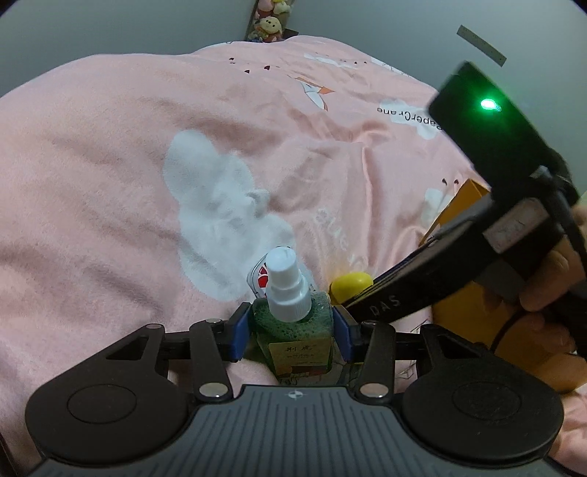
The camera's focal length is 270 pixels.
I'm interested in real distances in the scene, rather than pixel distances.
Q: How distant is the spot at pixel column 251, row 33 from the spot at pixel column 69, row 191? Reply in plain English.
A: A straight line from the spot at pixel column 69, row 191 to the spot at pixel column 251, row 33 would be 2223 mm long.
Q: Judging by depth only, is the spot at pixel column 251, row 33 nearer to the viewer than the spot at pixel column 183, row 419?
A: No.
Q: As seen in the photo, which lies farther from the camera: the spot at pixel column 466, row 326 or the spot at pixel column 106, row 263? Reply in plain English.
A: For the spot at pixel column 466, row 326 versus the spot at pixel column 106, row 263, the deeper object is the spot at pixel column 466, row 326.
